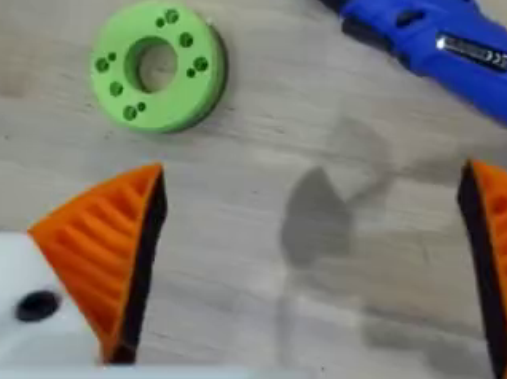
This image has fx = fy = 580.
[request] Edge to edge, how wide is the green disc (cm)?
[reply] 9.2 cm
